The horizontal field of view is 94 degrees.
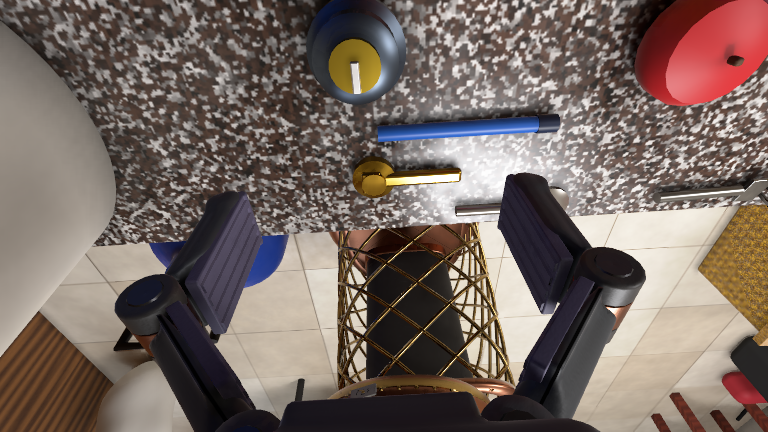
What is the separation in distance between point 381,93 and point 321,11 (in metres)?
0.059

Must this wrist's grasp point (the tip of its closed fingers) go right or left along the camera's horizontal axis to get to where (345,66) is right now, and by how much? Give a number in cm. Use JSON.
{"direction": "left", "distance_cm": 2.0}

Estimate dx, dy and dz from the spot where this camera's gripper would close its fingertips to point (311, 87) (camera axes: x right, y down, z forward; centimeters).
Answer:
(-5.0, -9.0, 12.0)

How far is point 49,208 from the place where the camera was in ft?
0.744

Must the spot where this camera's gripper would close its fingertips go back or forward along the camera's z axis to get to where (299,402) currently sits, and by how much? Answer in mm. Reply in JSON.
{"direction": "back", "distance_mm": 76}

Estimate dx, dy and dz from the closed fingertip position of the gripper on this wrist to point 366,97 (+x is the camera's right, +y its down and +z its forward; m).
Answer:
(-0.009, -0.071, 0.087)

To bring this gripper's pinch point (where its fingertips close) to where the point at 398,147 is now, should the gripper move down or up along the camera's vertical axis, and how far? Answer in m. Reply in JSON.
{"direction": "up", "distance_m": 0.053}

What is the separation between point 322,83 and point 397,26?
0.058 meters

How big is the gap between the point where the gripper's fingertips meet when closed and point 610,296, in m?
0.079

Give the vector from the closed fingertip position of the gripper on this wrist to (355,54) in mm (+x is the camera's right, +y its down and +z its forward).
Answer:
(-14, -88, 64)

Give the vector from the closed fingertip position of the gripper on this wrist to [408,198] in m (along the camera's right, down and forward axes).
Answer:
(0.024, -0.013, 0.182)

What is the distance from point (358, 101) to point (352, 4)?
54 millimetres

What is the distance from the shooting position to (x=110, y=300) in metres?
1.714

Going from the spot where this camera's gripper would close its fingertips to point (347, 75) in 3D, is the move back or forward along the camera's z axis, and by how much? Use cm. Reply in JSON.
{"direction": "forward", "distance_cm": 7.0}

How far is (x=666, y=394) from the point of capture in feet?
8.161

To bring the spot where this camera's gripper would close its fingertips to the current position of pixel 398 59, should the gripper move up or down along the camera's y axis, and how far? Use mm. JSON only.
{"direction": "up", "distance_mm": 91}

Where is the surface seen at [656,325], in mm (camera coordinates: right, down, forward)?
(1505, 605, 1981)

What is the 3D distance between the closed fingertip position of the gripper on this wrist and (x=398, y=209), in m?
0.190

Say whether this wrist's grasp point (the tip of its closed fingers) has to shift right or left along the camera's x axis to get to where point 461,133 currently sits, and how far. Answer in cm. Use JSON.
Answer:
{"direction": "right", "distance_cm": 6.0}

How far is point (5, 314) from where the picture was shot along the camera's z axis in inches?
8.15
